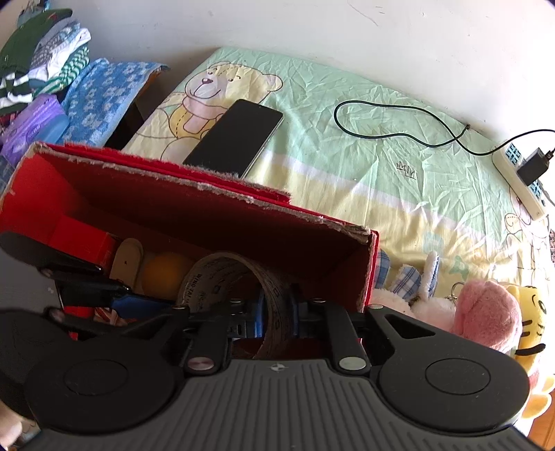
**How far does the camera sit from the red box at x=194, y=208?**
15.4 centimeters

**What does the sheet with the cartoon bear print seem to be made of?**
It seems to be made of fabric.

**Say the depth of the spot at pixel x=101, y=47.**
42.0 centimeters

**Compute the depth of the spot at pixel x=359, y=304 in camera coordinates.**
10.8 centimeters

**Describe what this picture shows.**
A black gripper reaches over an open red box holding a ring-shaped roll and other items, on a cartoon-print sheet with a black phone, a power strip with a cable, and plush toys nearby.

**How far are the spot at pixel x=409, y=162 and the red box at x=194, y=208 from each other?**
28.2 centimeters

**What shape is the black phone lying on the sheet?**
A rectangle with rounded corners

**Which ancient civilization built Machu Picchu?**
The Inca

